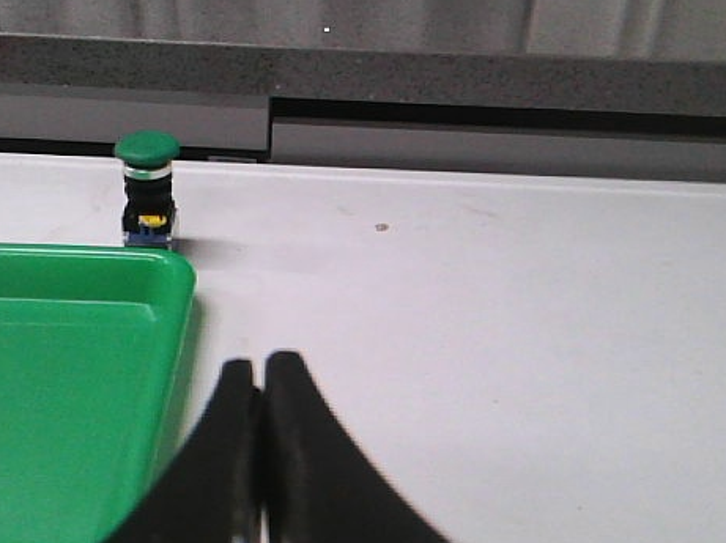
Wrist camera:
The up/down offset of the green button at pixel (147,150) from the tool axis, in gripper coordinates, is 5.6 cm down.
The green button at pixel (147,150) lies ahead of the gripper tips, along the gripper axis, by 32.9 cm.
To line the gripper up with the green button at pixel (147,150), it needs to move 6.8 cm to the left.
